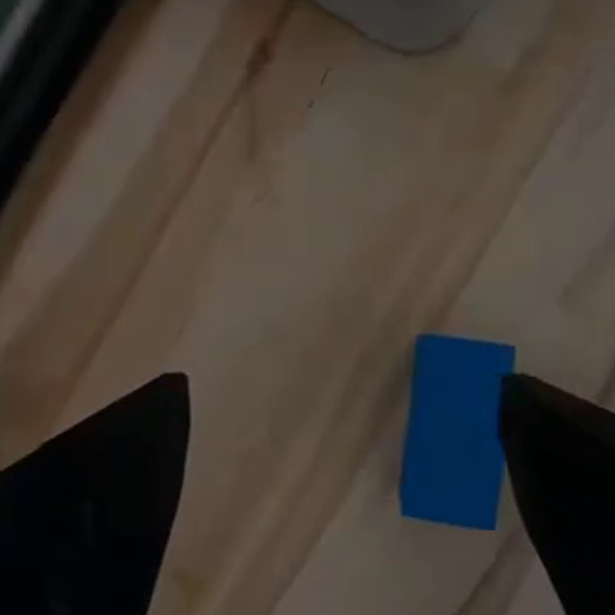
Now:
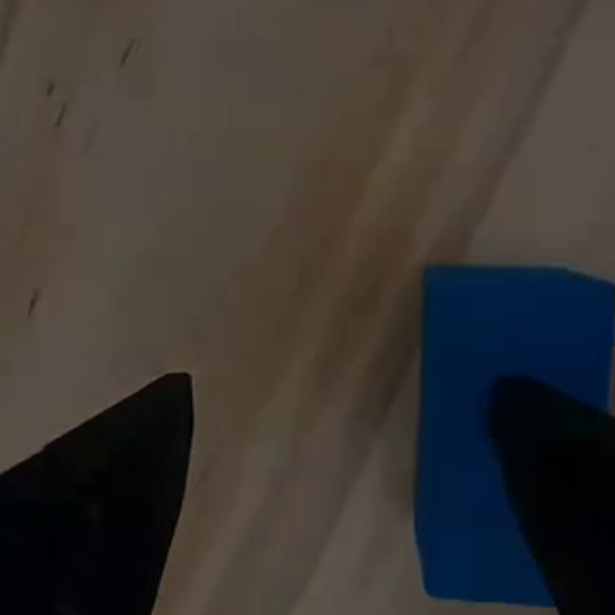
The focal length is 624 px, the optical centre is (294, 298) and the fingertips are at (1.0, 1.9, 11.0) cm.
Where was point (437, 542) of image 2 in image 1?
[409, 484]
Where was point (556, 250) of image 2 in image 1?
[495, 332]
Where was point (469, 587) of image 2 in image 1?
[426, 511]
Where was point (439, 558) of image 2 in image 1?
[409, 493]
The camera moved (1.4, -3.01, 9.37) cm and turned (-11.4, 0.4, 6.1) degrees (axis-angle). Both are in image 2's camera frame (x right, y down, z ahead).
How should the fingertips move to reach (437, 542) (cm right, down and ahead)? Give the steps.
Match in image 1: (409, 484)
Lens distortion: small
Corrected for the turn = (409, 484) rotated by (11.4, -0.4, -6.1) degrees = (412, 342)
Disparity in y = 342 - 542 = -200 px
Pixels from centre = 342 - 298 = 44 px
Depth = (focal length · move down - pixels from centre · move ahead) / disparity = (624 · (-3.01) - 44 · 9.37) / (-200) = (-1878.24 - 412.28) / (-200) = -2290.52 / (-200) = 11.5 cm
Right of the camera = (x - centre x) · depth / focal length = (437 - 294) · 11.5 / 624 = 2.6 cm
Down from the camera = (y - centre y) · depth / focal length = (542 - 298) · 11.5 / 624 = 4.5 cm
From the fingertips = (right, down, depth) - fingertips = (2.6, 4.5, 11.5) - (1.0, 1.9, 11.0) = (1.6, 2.6, 0.5) cm
Between the fingers? no
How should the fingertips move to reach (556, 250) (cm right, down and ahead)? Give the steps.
Match in image 1: (495, 332)
Lens distortion: small
Corrected for the turn = (495, 332) rotated by (11.4, -0.4, -6.1) degrees = (488, 186)
Disparity in x = 488 - 556 = -68 px
Pixels from centre = 488 - 294 = 194 px
Depth = (focal length · move right - pixels from centre · move ahead) / disparity = (624 · 1.4 - 194 · 9.37) / (-68) = (873.6 - 1817.78) / (-68) = -944.18 / (-68) = 13.9 cm
Right of the camera = (x - centre x) · depth / focal length = (556 - 294) · 13.9 / 624 = 5.8 cm
Down from the camera = (y - centre y) · depth / focal length = (250 - 298) · 13.9 / 624 = -1.1 cm
From the fingertips = (right, down, depth) - fingertips = (5.8, -1.1, 13.9) - (1.0, 1.9, 11.0) = (4.8, -3.0, 2.9) cm
Between the fingers? no
